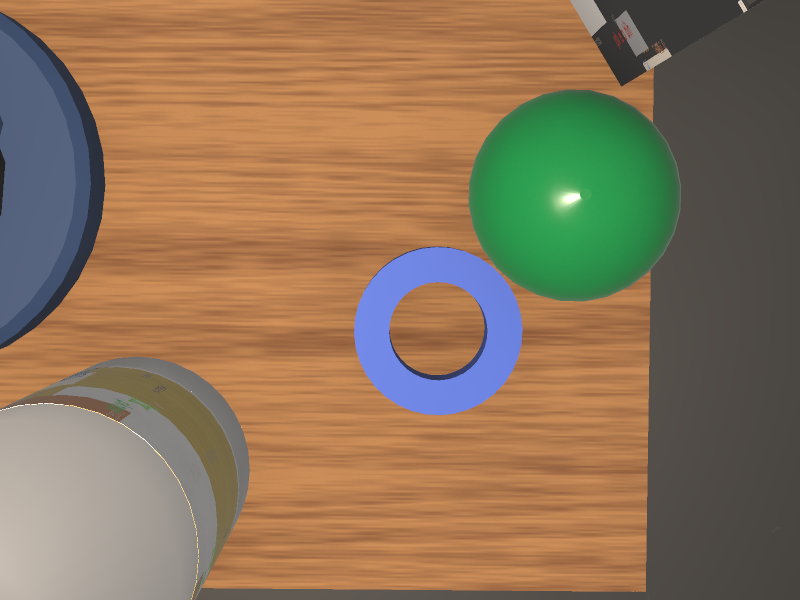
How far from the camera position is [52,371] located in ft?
1.896

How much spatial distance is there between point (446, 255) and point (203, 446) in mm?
114

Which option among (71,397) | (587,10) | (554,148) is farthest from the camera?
(587,10)

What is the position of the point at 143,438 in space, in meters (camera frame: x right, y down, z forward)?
(-0.064, 0.035, 0.429)

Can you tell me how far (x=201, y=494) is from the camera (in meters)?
0.452

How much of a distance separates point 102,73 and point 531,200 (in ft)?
0.519

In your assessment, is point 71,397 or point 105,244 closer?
point 71,397

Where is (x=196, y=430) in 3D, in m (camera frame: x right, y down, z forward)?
(-0.058, 0.037, 0.494)

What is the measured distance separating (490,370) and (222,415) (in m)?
0.088

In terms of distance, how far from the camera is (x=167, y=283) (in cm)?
57.7

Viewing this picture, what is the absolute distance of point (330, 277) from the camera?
577mm

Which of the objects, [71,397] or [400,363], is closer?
[71,397]

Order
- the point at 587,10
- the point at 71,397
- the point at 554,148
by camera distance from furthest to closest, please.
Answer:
the point at 587,10, the point at 554,148, the point at 71,397

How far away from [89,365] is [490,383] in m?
0.135

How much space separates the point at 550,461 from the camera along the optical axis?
58.0cm

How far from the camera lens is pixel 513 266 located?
0.528 m

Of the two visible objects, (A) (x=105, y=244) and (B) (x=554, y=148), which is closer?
(B) (x=554, y=148)

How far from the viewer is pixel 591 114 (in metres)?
0.518

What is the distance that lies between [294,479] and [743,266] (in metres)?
0.167

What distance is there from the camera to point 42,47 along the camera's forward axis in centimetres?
55.0

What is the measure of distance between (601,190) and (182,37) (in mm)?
157

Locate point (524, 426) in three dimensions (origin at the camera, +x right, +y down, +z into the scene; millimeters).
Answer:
(42, 43, 579)

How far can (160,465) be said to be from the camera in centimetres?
42.1
